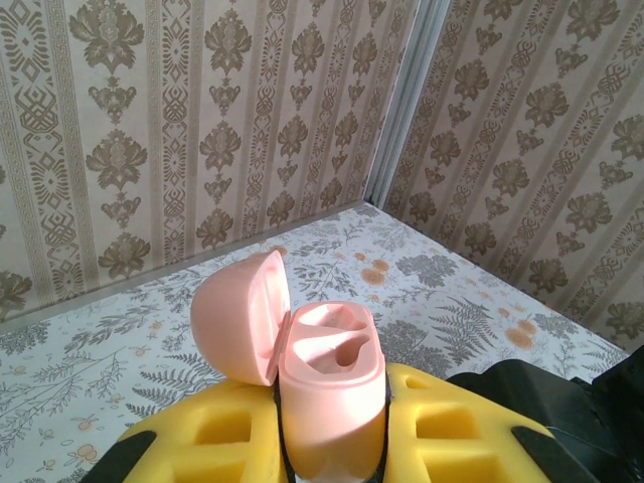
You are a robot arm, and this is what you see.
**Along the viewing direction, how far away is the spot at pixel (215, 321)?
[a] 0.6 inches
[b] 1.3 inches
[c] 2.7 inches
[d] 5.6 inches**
[c] 2.7 inches

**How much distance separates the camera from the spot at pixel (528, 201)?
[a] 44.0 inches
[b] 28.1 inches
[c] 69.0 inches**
[b] 28.1 inches

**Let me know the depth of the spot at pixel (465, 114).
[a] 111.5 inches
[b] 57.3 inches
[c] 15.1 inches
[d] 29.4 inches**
[d] 29.4 inches

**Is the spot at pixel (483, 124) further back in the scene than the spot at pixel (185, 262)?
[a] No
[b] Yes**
[b] Yes

